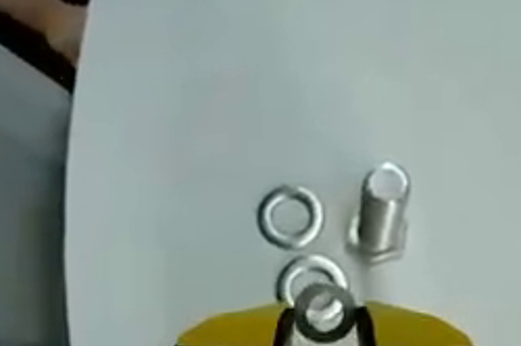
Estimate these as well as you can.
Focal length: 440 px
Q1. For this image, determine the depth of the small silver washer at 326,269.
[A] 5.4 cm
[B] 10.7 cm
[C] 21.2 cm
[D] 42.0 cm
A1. [C] 21.2 cm

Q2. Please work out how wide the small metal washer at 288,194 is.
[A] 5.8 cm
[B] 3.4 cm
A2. [B] 3.4 cm

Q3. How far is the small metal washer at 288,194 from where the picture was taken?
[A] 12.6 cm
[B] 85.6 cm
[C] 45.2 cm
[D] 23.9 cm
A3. [D] 23.9 cm

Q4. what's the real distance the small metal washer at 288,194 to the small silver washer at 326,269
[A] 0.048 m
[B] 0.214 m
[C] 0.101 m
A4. [A] 0.048 m

